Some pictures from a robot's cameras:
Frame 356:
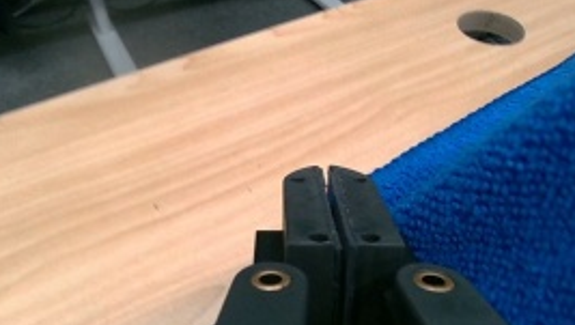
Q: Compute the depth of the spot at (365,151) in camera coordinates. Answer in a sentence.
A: The distance between the lens and the spot at (365,151) is 0.268 meters.
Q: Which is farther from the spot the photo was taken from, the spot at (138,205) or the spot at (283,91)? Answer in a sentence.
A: From the camera's viewpoint, the farther of the spot at (138,205) and the spot at (283,91) is the spot at (283,91).
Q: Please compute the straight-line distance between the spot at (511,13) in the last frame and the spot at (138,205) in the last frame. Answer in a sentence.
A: The real-world distance between the spot at (511,13) in the last frame and the spot at (138,205) in the last frame is approximately 0.320 meters.
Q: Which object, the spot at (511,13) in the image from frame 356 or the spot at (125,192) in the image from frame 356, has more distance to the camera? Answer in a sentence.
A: Comparing how far the spot at (511,13) in the image from frame 356 and the spot at (125,192) in the image from frame 356 are from the camera, the farther is the spot at (511,13) in the image from frame 356.
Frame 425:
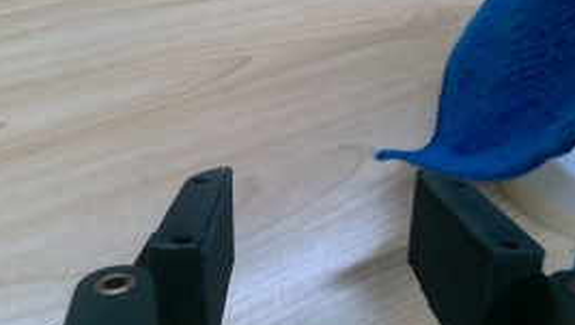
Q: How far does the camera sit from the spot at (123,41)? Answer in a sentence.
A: Seen from the camera, the spot at (123,41) lies at a depth of 0.203 meters.
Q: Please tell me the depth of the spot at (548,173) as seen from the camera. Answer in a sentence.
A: In this image, the depth of the spot at (548,173) is roughly 0.149 meters.
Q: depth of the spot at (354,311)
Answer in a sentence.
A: The depth of the spot at (354,311) is 0.135 meters.
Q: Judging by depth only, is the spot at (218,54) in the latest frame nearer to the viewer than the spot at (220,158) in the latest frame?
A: No.
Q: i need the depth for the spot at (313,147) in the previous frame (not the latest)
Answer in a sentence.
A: From where the picture was taken, the spot at (313,147) in the previous frame (not the latest) is about 0.269 meters away.
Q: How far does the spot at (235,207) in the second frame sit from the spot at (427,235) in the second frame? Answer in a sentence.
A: The spot at (427,235) in the second frame and the spot at (235,207) in the second frame sit about 0.074 meters from each other.
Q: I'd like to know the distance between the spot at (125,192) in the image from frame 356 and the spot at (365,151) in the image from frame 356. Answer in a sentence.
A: The segment joining the spot at (125,192) in the image from frame 356 and the spot at (365,151) in the image from frame 356 has a length of 0.133 meters.
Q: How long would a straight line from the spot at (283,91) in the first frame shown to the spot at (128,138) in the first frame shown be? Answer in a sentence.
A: The real-world distance between the spot at (283,91) in the first frame shown and the spot at (128,138) in the first frame shown is approximately 0.101 meters.
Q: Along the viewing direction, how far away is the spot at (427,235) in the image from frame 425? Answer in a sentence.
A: The camera depth at the spot at (427,235) in the image from frame 425 is 0.096 meters.
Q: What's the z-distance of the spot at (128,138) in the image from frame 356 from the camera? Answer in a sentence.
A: Along the camera's viewing axis, the spot at (128,138) in the image from frame 356 is 0.271 meters out.
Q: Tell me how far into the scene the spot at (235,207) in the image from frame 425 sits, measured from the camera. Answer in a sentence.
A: The z-distance from the camera to the spot at (235,207) in the image from frame 425 is 0.154 meters.
